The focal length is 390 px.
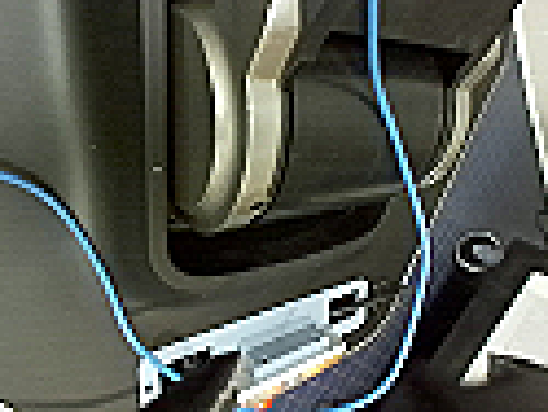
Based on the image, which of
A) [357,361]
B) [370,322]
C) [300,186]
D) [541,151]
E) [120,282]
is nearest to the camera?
[300,186]

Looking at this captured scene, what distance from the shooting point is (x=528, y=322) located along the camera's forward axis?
96.7 centimetres

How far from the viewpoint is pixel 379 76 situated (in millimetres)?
185

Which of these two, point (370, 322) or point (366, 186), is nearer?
point (366, 186)

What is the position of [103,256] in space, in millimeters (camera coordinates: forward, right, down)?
(230, -99, 29)

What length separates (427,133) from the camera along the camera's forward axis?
0.742 ft

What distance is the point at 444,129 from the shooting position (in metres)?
0.235

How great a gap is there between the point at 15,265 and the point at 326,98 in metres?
0.179

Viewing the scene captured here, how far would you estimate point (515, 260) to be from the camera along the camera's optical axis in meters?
1.061

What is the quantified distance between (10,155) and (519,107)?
1350mm

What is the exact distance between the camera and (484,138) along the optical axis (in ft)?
3.661

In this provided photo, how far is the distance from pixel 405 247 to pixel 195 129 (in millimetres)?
285

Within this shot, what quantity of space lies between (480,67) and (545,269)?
3.347 ft

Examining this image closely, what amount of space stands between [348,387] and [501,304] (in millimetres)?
482

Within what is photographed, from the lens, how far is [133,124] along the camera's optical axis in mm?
200

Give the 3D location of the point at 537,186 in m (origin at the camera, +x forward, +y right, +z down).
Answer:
(1.461, 1.004, -0.075)

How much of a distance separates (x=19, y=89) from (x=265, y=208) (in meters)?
0.130

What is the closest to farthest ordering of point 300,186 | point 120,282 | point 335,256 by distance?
point 300,186, point 120,282, point 335,256

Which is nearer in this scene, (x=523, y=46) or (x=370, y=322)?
(x=370, y=322)

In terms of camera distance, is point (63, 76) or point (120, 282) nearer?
point (63, 76)

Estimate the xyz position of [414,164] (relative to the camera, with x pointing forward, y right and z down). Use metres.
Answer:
(0.232, 0.084, -0.025)

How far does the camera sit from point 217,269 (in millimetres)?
257

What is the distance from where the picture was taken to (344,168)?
0.654ft
